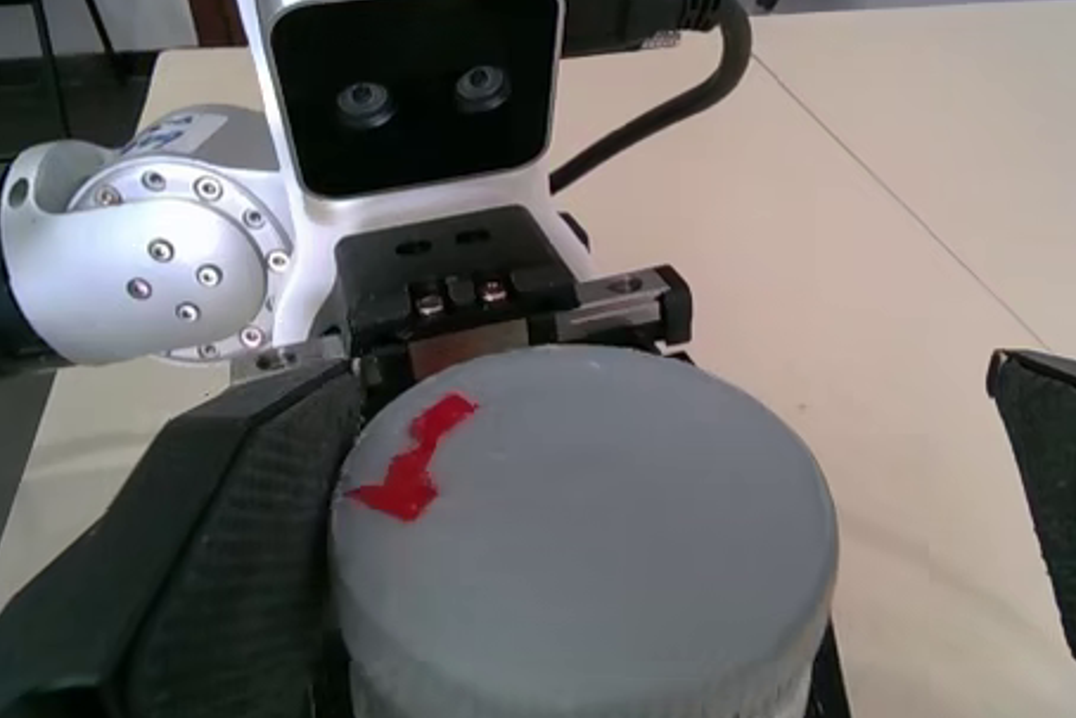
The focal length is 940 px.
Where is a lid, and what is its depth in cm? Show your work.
Position in the image: (579, 534)
Edge pixels: (332, 560), (835, 560)
Apparent span = 835 - 332 = 503 px
Actual span: about 4.4 cm
Distance from the camera = focal length * actual span / apparent span = 940 * 4.4 / 503 = 8.2 cm
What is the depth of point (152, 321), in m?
0.22
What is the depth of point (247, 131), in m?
0.23
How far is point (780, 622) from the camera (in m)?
0.08
